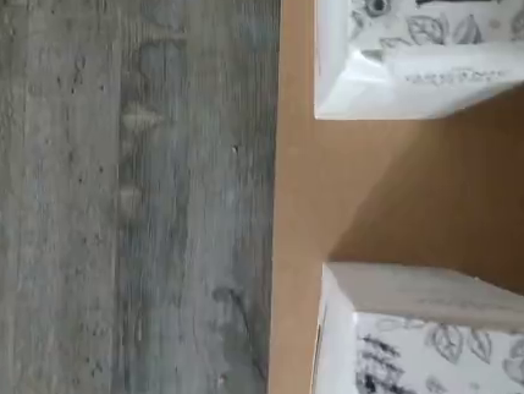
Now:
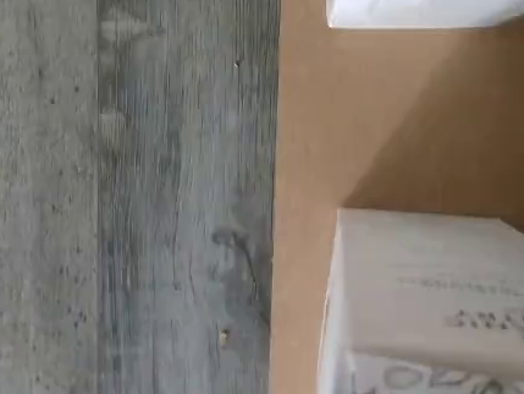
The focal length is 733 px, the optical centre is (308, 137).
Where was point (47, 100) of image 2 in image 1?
[75, 180]
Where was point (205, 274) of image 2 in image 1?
[206, 327]
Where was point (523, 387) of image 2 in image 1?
[460, 328]
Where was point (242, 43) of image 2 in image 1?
[239, 131]
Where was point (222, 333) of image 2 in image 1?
[221, 378]
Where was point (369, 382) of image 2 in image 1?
[367, 329]
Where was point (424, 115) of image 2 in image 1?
[390, 187]
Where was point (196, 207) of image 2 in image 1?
[199, 269]
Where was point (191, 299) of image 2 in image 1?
[193, 349]
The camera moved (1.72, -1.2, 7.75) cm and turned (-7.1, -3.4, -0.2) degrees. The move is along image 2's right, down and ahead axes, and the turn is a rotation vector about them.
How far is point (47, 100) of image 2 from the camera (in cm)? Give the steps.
Same point in image 1: (75, 180)
Lens distortion: small
Corrected for the turn = (75, 180) rotated by (7.1, 3.4, 0.2) degrees = (122, 88)
Parallax in x = 122 - 47 = 75 px
Pixels from centre = 122 - 308 = -186 px
Depth = (focal length · move right - pixels from centre · move ahead) / parallax = (733 · 1.72 - (-186) · 7.75) / 75 = (1260.76 - (-1441.5)) / 75 = 2702.26 / 75 = 36.0 cm
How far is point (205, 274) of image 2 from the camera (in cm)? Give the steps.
Same point in image 1: (206, 327)
Lens distortion: small
Corrected for the turn = (206, 327) rotated by (7.1, 3.4, 0.2) degrees = (251, 231)
Parallax in x = 251 - 205 = 46 px
Pixels from centre = 251 - 308 = -57 px
Depth = (focal length · move right - pixels from centre · move ahead) / parallax = (733 · 1.72 - (-57) · 7.75) / 46 = (1260.76 - (-441.75)) / 46 = 1702.51 / 46 = 37.0 cm
